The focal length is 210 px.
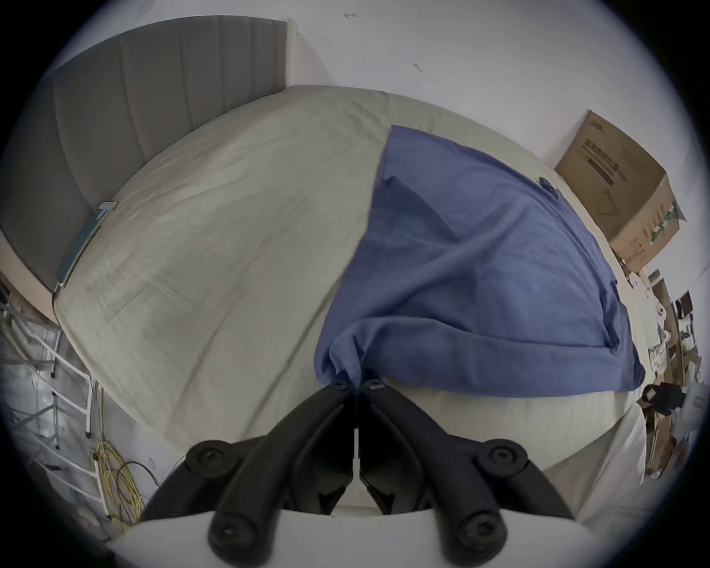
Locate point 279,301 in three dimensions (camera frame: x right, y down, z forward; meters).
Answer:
(-0.053, 0.011, 0.140)

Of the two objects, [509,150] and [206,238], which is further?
[509,150]

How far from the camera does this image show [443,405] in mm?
126

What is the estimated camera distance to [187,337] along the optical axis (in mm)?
115

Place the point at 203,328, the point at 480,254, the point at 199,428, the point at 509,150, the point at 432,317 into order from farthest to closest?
the point at 509,150
the point at 480,254
the point at 432,317
the point at 203,328
the point at 199,428

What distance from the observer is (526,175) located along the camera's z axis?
1.285 ft

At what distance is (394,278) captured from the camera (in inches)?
6.49

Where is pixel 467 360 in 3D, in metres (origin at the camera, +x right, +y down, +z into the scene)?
(0.084, 0.057, 0.138)

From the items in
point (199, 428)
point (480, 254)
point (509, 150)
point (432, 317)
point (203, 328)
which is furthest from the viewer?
point (509, 150)

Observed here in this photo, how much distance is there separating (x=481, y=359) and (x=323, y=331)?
12.3 cm

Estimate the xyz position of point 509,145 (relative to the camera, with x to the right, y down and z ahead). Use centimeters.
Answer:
(62.0, -56.3, 57.2)

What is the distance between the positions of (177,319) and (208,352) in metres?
0.040

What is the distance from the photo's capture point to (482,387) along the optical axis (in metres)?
0.131

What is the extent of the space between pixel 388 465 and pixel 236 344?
4.40 inches

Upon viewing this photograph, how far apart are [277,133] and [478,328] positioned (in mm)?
402

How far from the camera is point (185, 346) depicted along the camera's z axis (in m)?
0.112

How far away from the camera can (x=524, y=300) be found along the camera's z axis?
179 millimetres

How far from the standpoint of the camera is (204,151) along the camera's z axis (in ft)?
0.820

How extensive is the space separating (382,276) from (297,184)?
0.139m

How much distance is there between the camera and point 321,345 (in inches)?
4.95

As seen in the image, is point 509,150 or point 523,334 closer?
point 523,334

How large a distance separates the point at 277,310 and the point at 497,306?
7.49 inches

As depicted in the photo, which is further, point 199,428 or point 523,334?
point 523,334
